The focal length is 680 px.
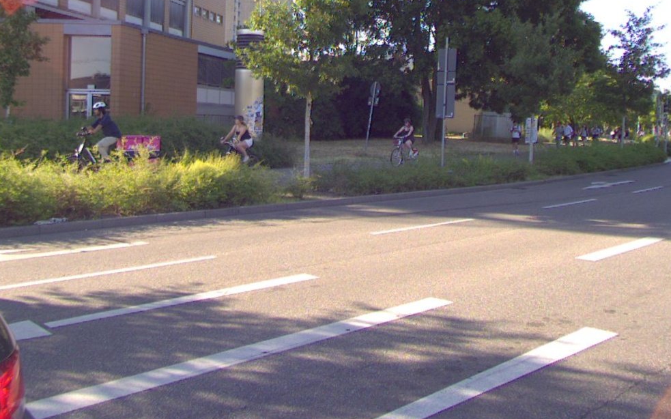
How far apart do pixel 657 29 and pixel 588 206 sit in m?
21.1

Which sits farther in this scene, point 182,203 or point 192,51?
point 192,51

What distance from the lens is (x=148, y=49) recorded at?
89.3ft

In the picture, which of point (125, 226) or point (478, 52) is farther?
point (478, 52)

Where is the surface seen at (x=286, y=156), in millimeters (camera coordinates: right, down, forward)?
(-1602, -1636, 21648)

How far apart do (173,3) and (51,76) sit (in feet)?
98.7

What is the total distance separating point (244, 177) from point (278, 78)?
8.22 ft

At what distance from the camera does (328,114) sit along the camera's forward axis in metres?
42.2

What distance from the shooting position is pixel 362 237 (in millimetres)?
9704

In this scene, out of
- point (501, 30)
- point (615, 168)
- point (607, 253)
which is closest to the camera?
point (607, 253)

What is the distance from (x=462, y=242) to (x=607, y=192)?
1024cm

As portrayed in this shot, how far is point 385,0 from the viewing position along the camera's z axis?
118 ft

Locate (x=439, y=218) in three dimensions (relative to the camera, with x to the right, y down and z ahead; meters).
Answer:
(1.78, 0.13, 12.03)

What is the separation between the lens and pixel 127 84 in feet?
85.4

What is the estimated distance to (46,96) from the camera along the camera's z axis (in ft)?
85.2

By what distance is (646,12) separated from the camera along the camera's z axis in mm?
32039

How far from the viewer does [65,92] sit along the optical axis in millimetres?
26122

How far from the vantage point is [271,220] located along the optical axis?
1127 cm

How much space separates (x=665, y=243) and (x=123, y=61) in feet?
69.2

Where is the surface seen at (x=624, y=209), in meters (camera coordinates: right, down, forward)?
(5.65, -0.03, 14.07)

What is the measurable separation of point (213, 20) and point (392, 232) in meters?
55.0

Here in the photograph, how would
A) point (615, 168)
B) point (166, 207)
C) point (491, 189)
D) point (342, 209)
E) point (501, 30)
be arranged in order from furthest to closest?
point (501, 30), point (615, 168), point (491, 189), point (342, 209), point (166, 207)

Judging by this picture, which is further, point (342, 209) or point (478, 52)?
point (478, 52)
